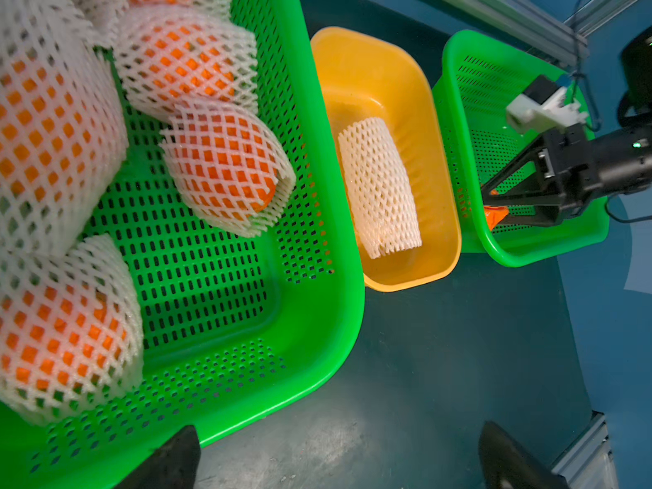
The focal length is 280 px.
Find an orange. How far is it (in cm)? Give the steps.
Pixel: (218, 164)
Endpoints: (176, 161), (277, 172)
Apparent size = sqrt((277 - 176)^2 + (172 - 161)^2) = 102 px
True size ≈ 6.9 cm
Distance = focal length * true size / apparent size = 280 * 6.9 / 102 = 18.9 cm
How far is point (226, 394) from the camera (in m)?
0.171
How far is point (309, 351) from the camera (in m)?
0.199
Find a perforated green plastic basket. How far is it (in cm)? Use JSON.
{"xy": [254, 308], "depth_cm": 25.7}
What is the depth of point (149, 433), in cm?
14.6
